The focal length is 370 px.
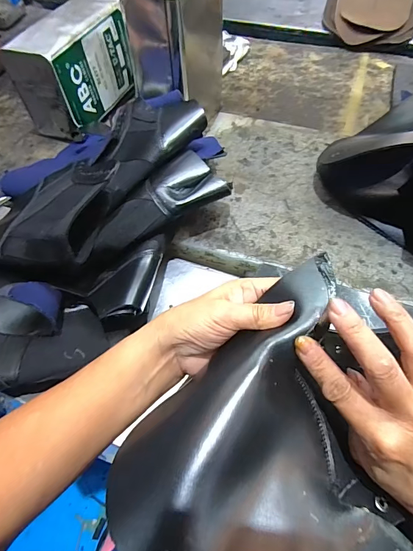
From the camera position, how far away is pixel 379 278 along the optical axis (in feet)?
1.44

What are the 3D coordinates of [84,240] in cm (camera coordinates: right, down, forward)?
(-14.1, -4.0, 42.2)

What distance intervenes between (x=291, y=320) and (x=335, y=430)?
0.08 metres

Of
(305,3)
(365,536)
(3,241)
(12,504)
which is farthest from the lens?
(305,3)

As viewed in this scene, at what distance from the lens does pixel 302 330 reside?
251mm

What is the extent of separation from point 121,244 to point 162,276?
0.291 feet

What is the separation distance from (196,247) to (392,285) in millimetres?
244

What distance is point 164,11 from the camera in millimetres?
510

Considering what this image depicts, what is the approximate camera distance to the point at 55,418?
10.20 inches

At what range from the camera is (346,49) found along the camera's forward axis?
0.86 meters

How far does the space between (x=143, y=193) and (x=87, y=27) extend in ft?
1.20

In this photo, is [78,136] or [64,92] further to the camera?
[78,136]

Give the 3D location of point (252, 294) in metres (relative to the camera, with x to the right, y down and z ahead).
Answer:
(0.035, 0.015, 0.280)

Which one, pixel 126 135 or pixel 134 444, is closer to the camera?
pixel 134 444

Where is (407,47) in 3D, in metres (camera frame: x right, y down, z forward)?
(0.476, -0.541, 0.863)

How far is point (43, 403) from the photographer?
26.7cm

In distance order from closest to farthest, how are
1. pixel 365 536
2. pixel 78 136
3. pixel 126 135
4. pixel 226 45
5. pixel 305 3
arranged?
pixel 365 536 → pixel 126 135 → pixel 78 136 → pixel 226 45 → pixel 305 3

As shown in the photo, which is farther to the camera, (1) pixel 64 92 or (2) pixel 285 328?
(1) pixel 64 92

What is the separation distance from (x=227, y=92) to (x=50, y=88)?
35.1 cm

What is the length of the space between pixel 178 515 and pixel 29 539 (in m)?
1.06

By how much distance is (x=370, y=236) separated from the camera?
477 millimetres

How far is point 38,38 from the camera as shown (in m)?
0.57

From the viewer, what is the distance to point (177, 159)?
0.47 meters
